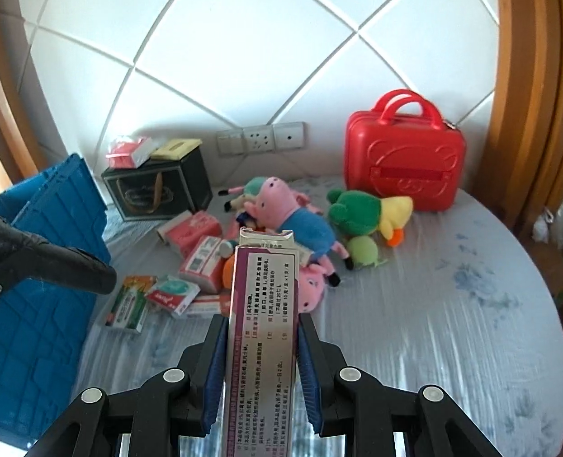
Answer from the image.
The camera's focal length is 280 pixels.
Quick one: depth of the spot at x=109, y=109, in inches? That's 26.6 in.
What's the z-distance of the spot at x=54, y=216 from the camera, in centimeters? About 39.2 cm.
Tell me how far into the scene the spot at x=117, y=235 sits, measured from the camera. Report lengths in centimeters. That's 73.5 cm.
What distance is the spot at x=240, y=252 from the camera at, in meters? 0.122 m, roughly.
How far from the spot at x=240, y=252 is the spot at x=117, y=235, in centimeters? Just about 77.3 cm.
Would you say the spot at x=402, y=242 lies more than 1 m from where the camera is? No
